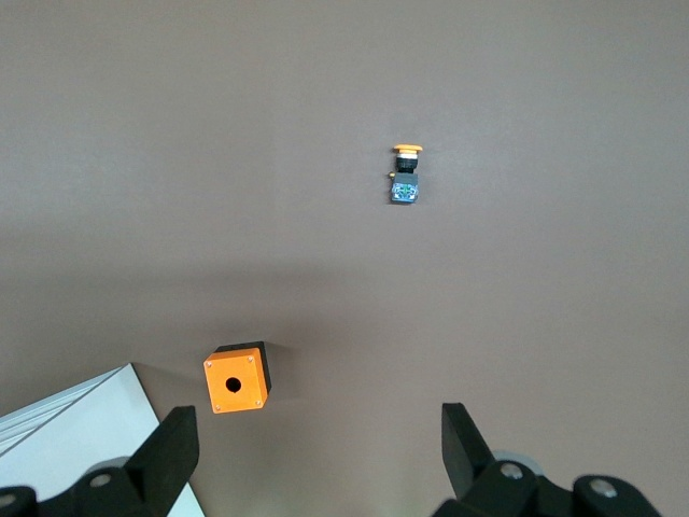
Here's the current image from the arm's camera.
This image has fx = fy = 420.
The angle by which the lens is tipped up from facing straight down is 8°.
